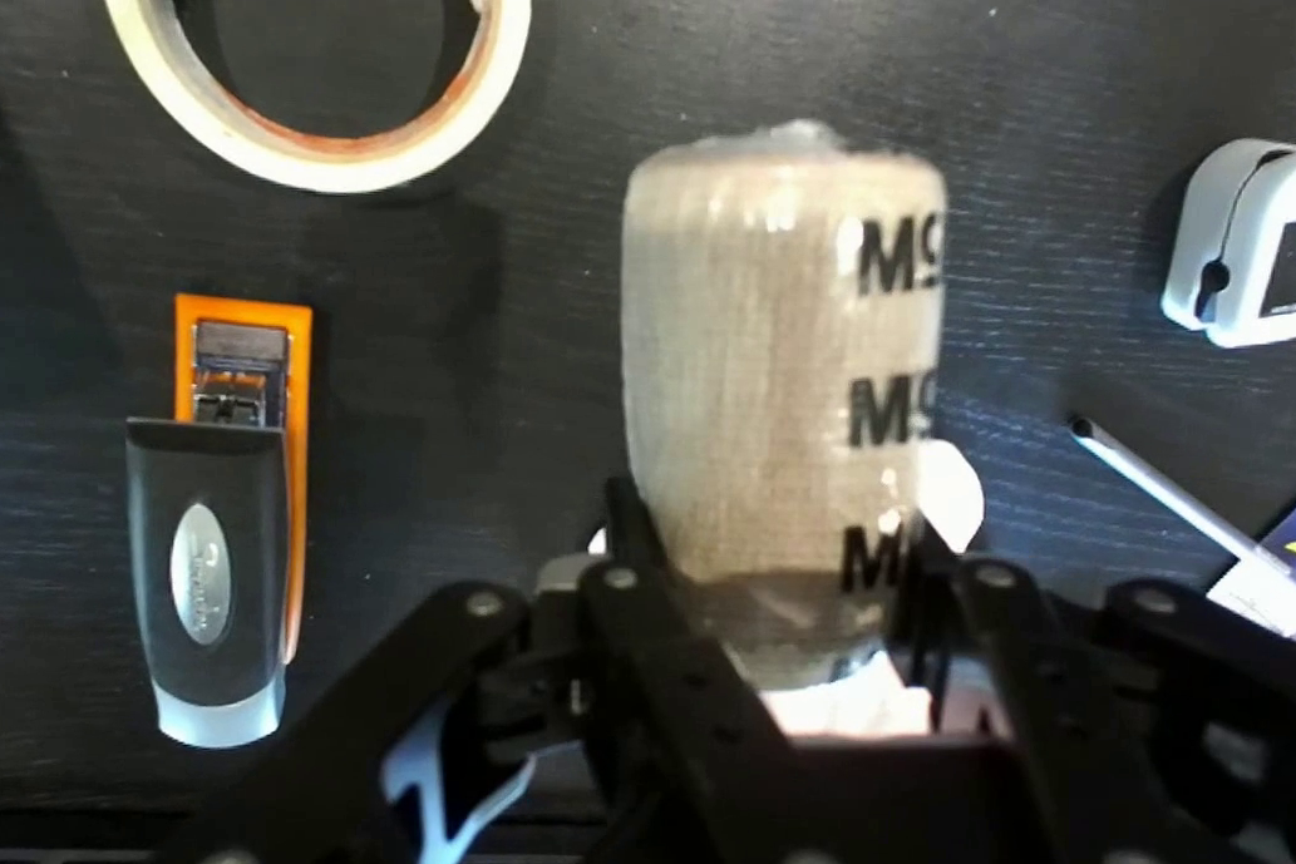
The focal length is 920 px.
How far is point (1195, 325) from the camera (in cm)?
31.3
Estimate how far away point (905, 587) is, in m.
0.14
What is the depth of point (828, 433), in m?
0.14
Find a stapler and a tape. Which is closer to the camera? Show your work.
Stapler: pixel (216, 462), depth ~ 19.3 cm
Tape: pixel (321, 163), depth ~ 22.5 cm
Comparison: 19.3 < 22.5
Closer to the camera: stapler
